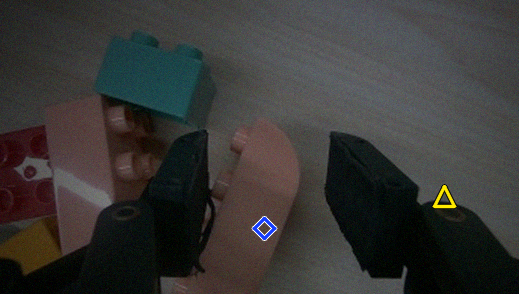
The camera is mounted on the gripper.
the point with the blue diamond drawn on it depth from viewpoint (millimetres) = 87
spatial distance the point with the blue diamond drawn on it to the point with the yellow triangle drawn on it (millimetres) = 80
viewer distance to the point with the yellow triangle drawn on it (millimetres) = 129
